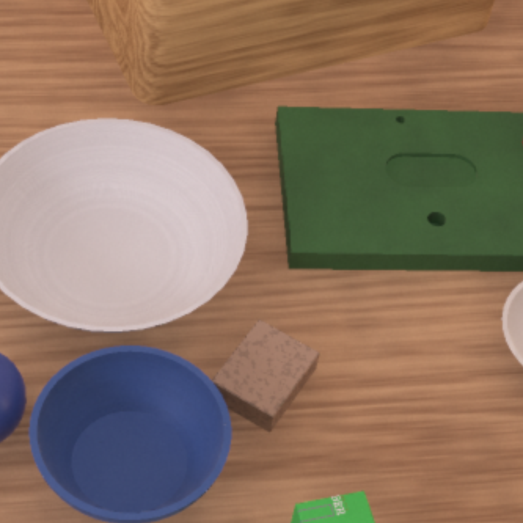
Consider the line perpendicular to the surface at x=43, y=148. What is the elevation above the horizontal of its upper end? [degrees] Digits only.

32

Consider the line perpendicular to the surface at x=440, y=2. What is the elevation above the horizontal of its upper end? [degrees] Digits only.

0

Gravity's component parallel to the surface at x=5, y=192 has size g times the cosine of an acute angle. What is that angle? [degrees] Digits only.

38

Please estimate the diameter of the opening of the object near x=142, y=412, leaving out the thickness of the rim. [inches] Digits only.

4

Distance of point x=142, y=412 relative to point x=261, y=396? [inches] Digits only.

3

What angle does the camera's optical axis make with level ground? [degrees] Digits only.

52

